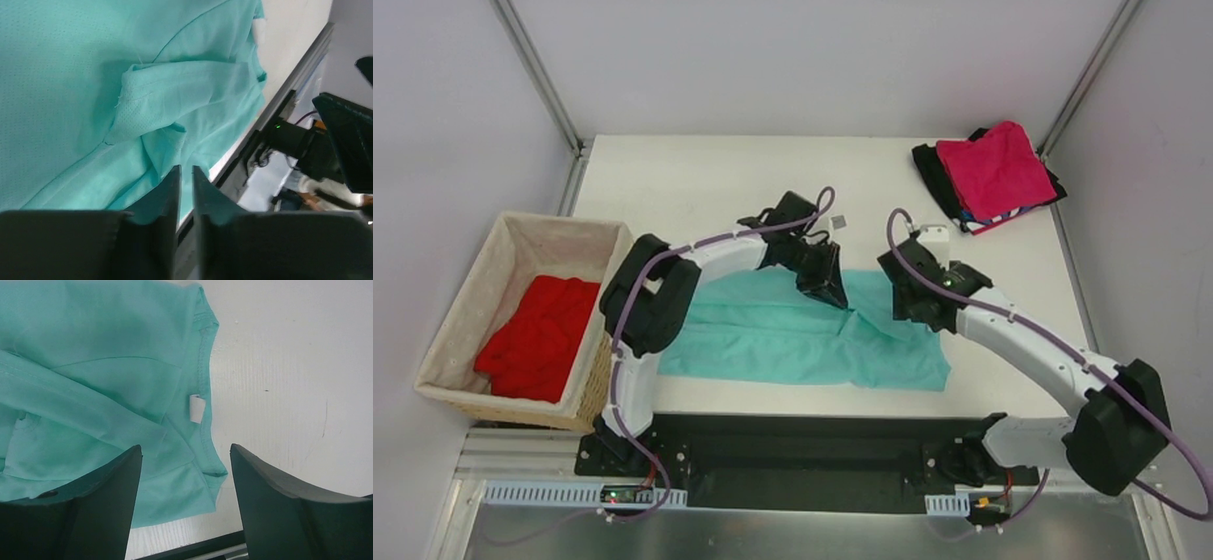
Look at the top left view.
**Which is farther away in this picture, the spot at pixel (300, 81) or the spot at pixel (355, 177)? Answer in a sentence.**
Between the spot at pixel (300, 81) and the spot at pixel (355, 177), the object deeper in the scene is the spot at pixel (300, 81).

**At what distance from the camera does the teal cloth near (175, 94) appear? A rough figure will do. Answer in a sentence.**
From the lens, the teal cloth near (175, 94) is about 7 in away.

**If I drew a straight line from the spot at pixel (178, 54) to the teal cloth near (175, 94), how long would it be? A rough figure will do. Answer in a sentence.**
Taking depth into account, the spot at pixel (178, 54) and the teal cloth near (175, 94) are 1 in apart.

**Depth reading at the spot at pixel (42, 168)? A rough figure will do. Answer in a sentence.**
Relative to the camera, the spot at pixel (42, 168) sits at a depth of 5 in.

